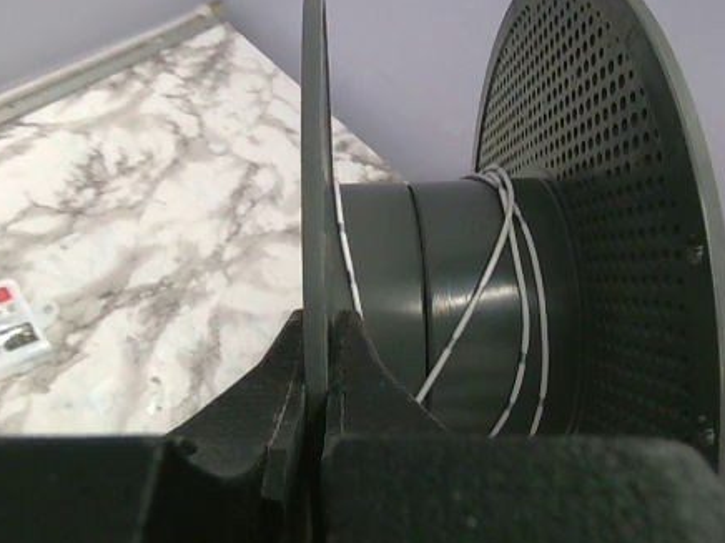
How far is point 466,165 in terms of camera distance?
893mm

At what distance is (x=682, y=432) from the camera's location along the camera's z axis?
130mm

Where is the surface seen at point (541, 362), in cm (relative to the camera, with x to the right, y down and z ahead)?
(4.6, 2.3, 16.8)

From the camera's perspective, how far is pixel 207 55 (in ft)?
2.728

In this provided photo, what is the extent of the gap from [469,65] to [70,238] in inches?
20.11

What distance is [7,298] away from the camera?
1.786 ft

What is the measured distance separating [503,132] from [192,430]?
0.171 meters

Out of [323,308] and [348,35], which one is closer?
[323,308]

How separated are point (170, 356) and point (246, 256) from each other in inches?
5.77

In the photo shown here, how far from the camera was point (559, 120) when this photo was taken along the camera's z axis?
0.591 feet

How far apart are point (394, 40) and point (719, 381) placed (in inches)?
30.94

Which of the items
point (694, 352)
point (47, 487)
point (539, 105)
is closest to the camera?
point (47, 487)

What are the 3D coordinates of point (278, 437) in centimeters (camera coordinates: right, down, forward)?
(-1.0, 2.0, 7.9)

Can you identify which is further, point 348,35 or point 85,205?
point 348,35

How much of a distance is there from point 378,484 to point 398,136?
908 mm

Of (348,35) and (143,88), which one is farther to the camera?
(348,35)

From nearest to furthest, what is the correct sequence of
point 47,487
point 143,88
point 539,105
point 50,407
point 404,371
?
point 47,487, point 404,371, point 539,105, point 50,407, point 143,88

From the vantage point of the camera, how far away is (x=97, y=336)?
0.573 m

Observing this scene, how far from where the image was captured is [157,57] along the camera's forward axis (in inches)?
30.98

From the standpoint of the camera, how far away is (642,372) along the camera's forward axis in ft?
0.469

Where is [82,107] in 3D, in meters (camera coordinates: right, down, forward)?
(-0.303, -0.178, 0.692)

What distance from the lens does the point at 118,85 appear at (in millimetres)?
734

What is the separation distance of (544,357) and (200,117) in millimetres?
681
